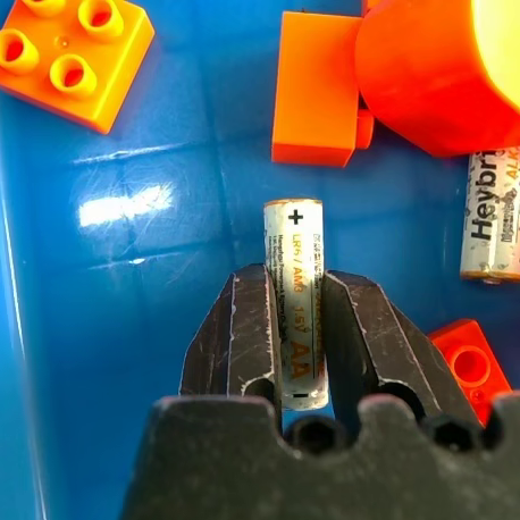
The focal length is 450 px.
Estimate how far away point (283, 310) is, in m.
0.110
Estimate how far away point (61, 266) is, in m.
0.114
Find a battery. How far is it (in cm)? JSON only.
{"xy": [294, 220], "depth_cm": 10.8}
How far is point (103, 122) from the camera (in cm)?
11.2
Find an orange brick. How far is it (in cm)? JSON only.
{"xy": [67, 56], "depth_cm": 10.3}
